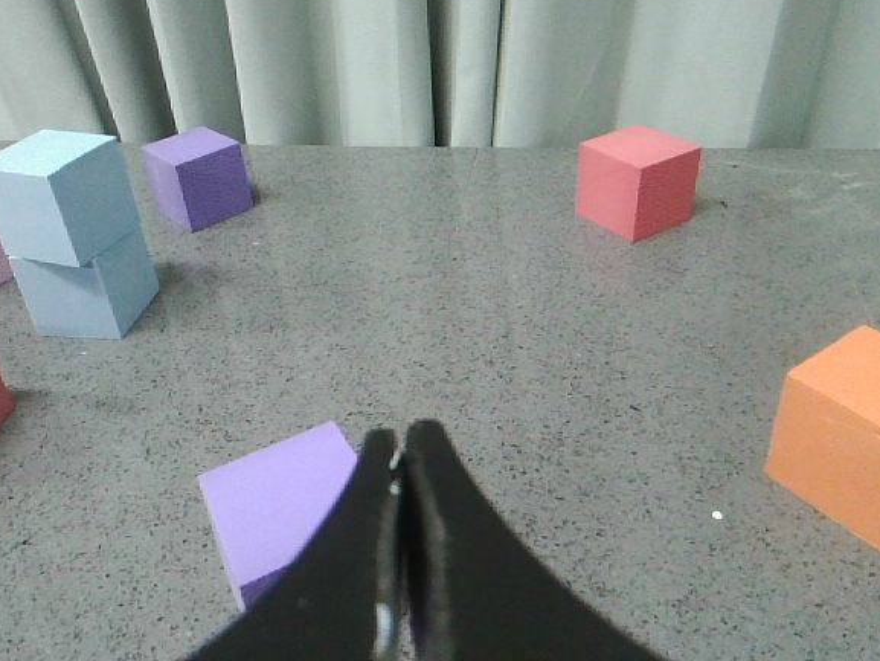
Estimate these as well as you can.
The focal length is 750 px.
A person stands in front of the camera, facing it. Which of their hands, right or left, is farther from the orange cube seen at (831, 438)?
right

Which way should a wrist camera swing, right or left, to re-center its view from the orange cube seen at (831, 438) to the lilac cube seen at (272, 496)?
left

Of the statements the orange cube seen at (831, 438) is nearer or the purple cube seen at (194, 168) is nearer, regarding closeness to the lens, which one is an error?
the purple cube is nearer

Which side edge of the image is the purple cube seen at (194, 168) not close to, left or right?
right

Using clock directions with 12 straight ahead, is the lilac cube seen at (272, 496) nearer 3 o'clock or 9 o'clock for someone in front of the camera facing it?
3 o'clock

